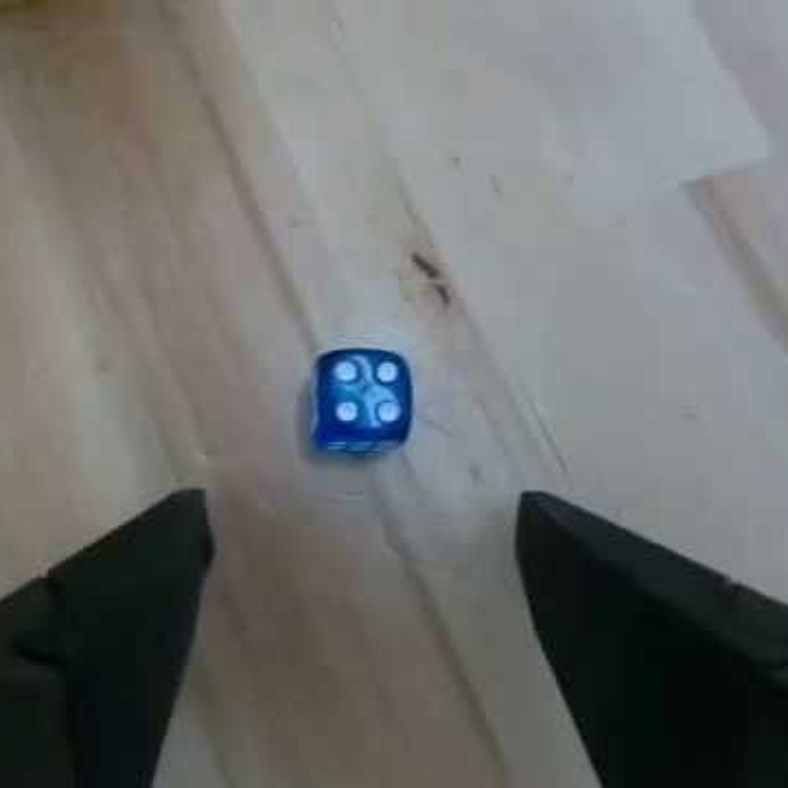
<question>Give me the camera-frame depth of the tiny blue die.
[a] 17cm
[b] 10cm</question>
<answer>b</answer>
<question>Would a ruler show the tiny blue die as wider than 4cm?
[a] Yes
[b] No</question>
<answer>b</answer>
